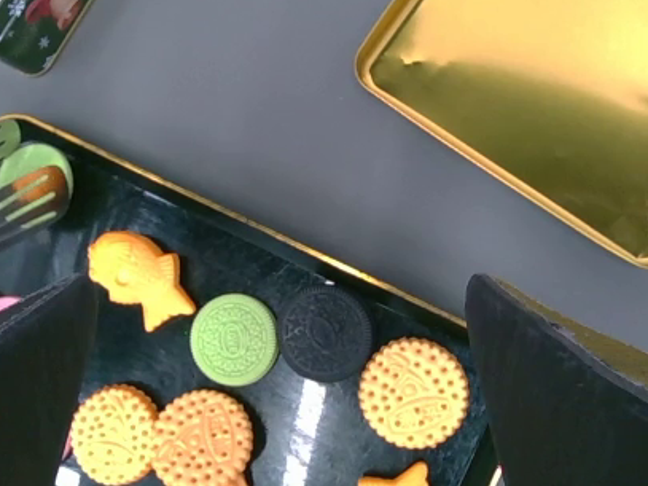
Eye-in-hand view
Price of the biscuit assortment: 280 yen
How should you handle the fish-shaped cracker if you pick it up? Grip it gently by its sides, since it could break or crumble if squeezed too hard.
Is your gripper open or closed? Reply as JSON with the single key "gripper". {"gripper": "open"}
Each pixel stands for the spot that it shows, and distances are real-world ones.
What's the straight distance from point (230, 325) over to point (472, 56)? ~17.9 centimetres
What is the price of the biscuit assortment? The biscuit assortment costs 280 yen.
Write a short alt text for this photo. Assorted cookies on a dark tray beside a gold tray
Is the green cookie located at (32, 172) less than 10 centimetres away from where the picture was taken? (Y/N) N
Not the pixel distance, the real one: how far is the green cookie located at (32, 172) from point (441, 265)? ~21.7 centimetres
